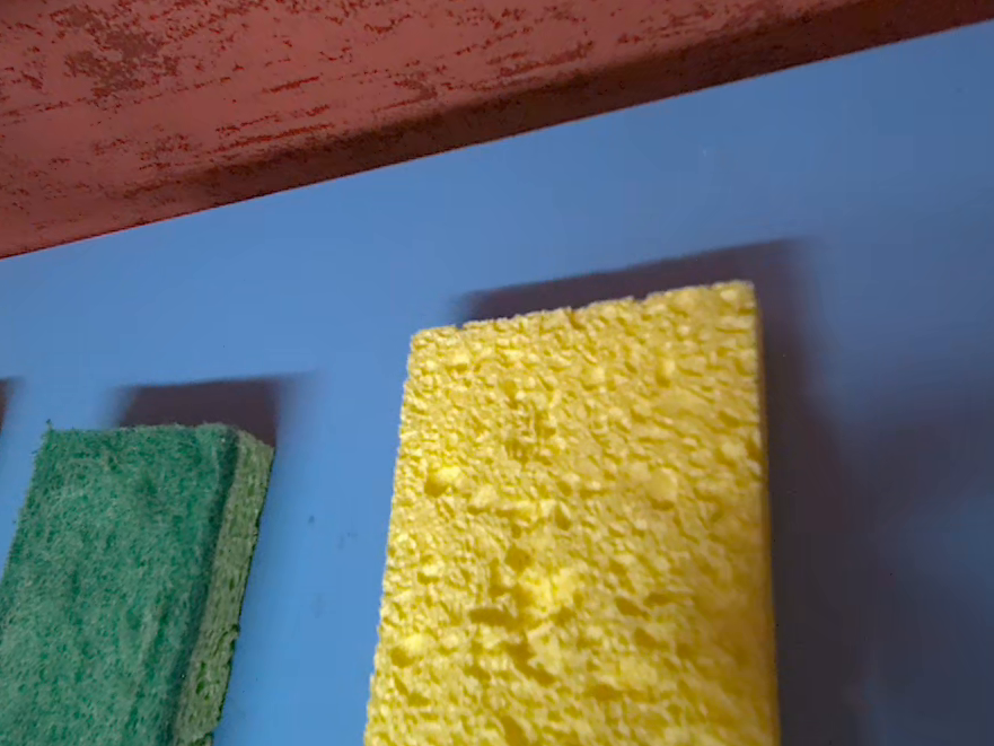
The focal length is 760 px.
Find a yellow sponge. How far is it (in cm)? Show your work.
Position in the image: (577, 631)
Edge pixels: (369, 705), (776, 686)
Size in the image = √((776 - 369)² + (705 - 686)²) = 407 px
True size ≈ 7.3 cm
Distance from the camera = focal length × true size / size in the image = 760 × 7.3 / 407 = 13.6 cm
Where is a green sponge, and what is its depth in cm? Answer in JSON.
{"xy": [103, 687], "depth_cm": 17.2}
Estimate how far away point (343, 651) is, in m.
0.17
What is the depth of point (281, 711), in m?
0.17
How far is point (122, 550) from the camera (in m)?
0.18
